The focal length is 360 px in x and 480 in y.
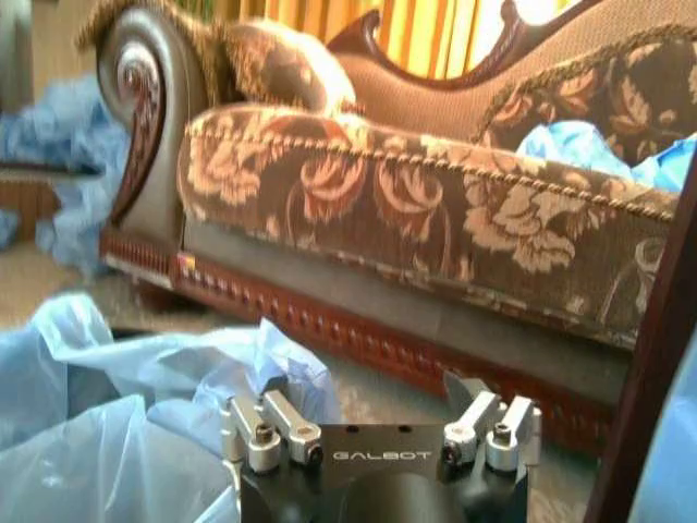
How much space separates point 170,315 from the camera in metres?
1.012

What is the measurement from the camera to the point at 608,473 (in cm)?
36.4

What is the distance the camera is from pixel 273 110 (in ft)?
2.595

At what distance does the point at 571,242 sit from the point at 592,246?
0.034 metres

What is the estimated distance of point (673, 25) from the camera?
1.135 m

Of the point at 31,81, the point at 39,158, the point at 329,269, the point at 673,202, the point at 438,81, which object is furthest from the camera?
the point at 31,81

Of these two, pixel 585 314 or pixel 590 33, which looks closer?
pixel 585 314

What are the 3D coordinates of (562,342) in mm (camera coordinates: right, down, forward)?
(415, 110, 694)

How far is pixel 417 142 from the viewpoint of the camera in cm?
69.6

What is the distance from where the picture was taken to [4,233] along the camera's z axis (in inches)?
44.20

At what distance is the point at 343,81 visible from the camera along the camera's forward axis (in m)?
1.394

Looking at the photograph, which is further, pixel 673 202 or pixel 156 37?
pixel 156 37

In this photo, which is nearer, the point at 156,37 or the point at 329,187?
the point at 329,187

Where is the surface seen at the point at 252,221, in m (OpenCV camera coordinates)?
(-0.215, -0.076, 0.766)

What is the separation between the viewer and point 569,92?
3.791 ft

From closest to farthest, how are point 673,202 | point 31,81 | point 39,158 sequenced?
point 673,202 → point 39,158 → point 31,81

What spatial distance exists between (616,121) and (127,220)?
147.8 centimetres

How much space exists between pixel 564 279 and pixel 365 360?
414 millimetres

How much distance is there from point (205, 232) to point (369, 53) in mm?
1079

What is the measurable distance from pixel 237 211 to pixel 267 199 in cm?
7.4

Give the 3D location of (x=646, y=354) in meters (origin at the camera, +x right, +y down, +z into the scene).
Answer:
(0.274, 0.060, 0.326)

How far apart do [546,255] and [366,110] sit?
1.090 m

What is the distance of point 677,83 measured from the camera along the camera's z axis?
1093 mm
